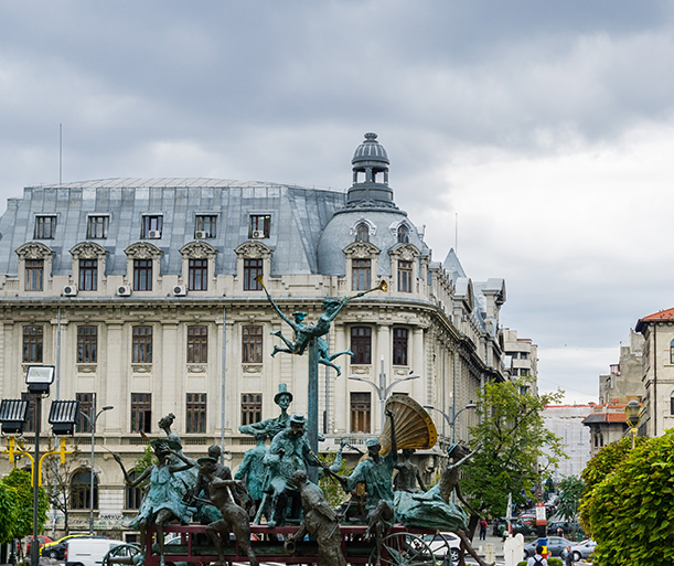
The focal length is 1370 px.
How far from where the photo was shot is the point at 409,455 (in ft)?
112

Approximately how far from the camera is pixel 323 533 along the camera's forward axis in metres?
28.2

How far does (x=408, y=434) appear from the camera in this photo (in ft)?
108

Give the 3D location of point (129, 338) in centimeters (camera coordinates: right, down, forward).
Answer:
(-1200, 319, 7943)

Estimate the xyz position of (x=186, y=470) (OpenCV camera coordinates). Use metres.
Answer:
(-3.43, 4.29, 31.36)

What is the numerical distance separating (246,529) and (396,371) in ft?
160

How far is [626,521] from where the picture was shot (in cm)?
2109

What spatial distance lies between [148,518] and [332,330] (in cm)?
4831

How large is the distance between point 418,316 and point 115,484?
1983 cm

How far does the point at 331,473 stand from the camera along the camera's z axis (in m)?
30.3

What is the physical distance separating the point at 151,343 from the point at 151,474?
49022 millimetres

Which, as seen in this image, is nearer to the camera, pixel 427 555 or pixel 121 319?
pixel 427 555

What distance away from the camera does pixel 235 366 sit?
78685 millimetres

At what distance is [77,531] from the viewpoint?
250ft

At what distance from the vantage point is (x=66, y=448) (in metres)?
77.1

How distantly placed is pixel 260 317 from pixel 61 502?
1549 centimetres

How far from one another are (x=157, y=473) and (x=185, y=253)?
163 feet

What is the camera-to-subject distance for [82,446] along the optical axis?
256 ft

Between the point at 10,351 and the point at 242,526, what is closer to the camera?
the point at 242,526

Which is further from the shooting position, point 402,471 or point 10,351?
point 10,351

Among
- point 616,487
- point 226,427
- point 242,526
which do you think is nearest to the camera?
point 616,487

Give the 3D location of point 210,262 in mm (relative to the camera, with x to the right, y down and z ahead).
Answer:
(-7380, -1219, 79817)

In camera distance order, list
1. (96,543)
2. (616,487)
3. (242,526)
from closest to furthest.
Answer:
(616,487)
(242,526)
(96,543)
